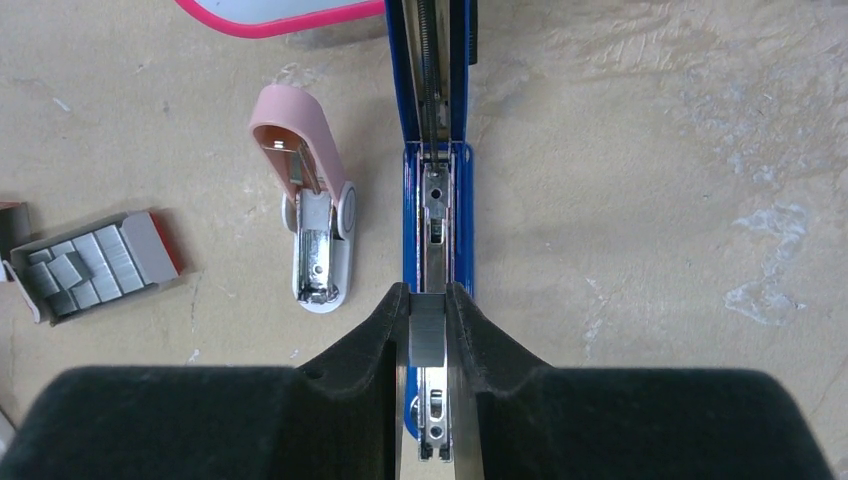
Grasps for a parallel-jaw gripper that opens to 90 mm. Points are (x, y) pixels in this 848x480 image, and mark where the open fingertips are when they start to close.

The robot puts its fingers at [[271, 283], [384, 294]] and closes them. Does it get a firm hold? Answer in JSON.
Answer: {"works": false, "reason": "off_balance"}

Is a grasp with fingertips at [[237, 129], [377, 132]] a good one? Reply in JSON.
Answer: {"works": true}

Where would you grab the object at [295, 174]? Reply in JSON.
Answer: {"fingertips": [[251, 146], [361, 159]]}

